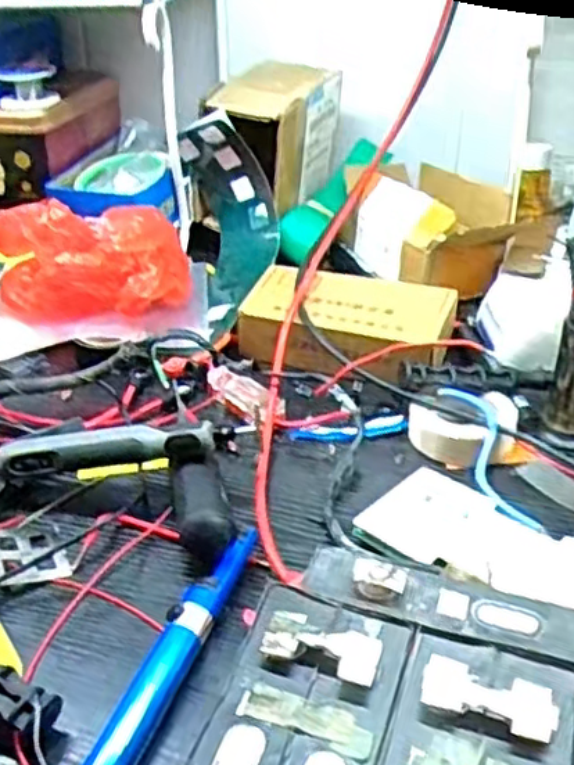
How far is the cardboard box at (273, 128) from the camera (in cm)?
78.4
